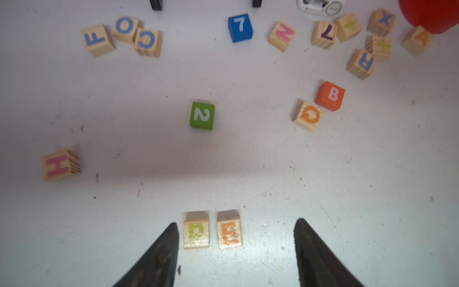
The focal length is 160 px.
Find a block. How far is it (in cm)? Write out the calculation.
Position in the image: (99, 45)
Opposite edges: (85, 45), (110, 35)
Apparent span = √((110 - 85)² + (45 - 35)²) = 27 px
Physical span ≈ 3.4 cm
Distance from the camera = focal length · physical span / apparent span = 160 · 3.4 / 27 = 20.1 cm
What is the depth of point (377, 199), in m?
0.225
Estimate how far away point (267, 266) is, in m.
0.205
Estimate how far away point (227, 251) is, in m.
0.204
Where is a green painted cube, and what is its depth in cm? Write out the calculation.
Position in the image: (203, 111)
Opposite edges: (200, 128), (204, 103)
Apparent span = √((204 - 200)² + (128 - 103)²) = 25 px
Physical span ≈ 3.2 cm
Distance from the camera = focal length · physical span / apparent span = 160 · 3.2 / 25 = 20.5 cm
